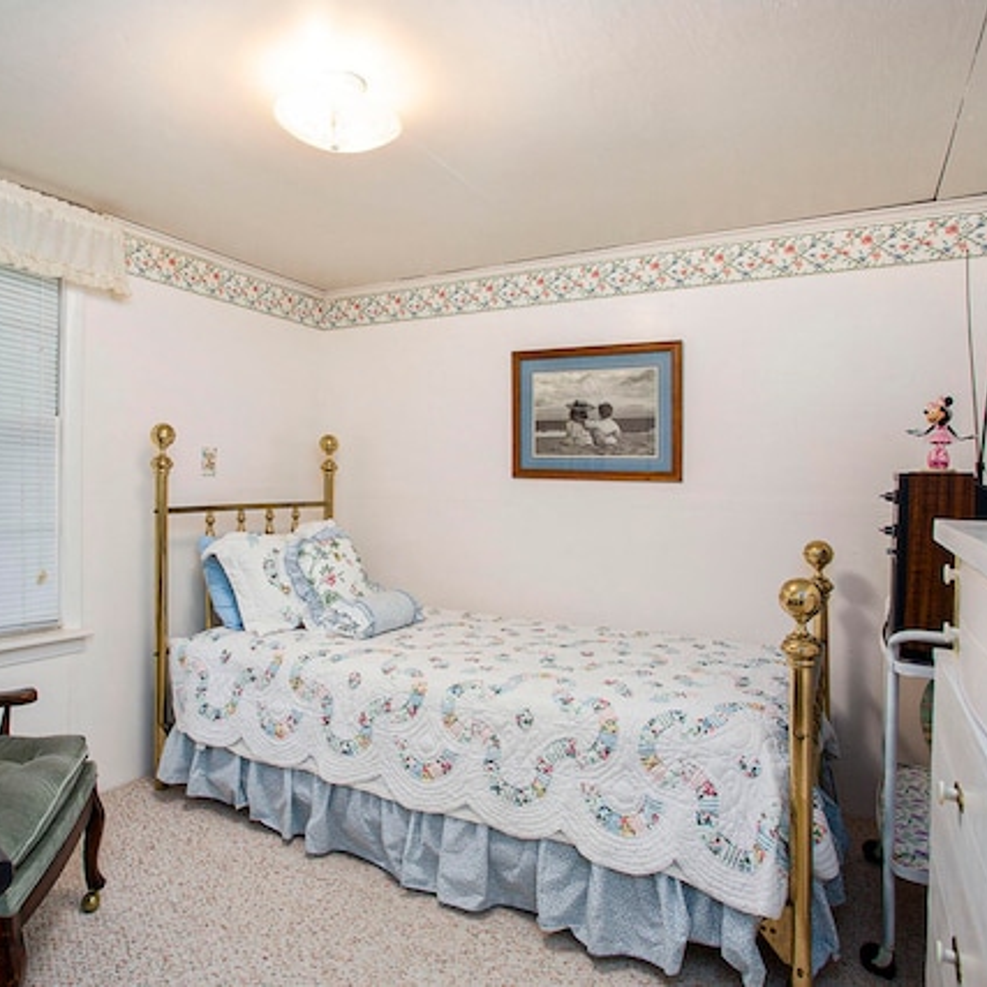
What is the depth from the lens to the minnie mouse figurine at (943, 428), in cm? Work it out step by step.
Edge pixels: (949, 395), (930, 469)
Real size across the view ≈ 24.6 cm
Size in pixels = √((949 − 930)² + (469 − 395)²) = 76 px
Focal length ≈ 720 px
Distance from the camera = focal length × real size / size in pixels = 720 × 24.6 / 76 = 233.1 cm
